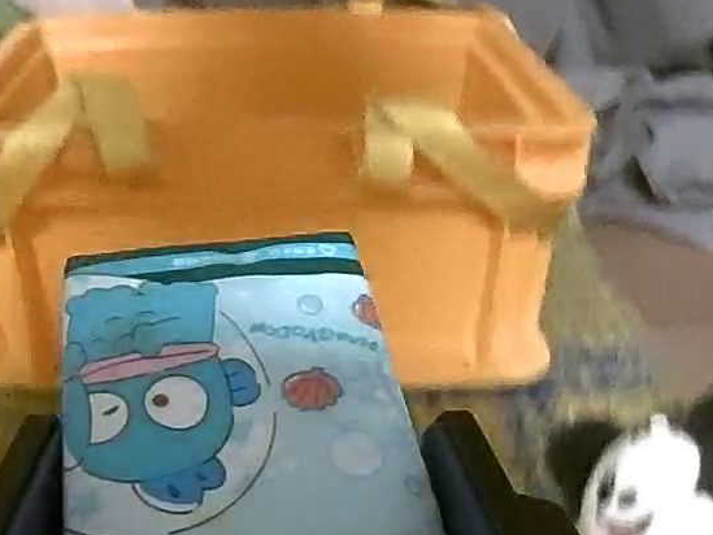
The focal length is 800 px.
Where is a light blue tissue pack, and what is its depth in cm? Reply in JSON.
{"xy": [242, 468], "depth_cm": 10.4}
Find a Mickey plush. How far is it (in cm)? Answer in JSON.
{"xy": [657, 487], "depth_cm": 24.6}
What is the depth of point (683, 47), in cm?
50.0
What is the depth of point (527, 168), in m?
0.312
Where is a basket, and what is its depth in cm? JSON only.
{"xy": [255, 182], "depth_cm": 32.3}
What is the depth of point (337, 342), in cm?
11.9
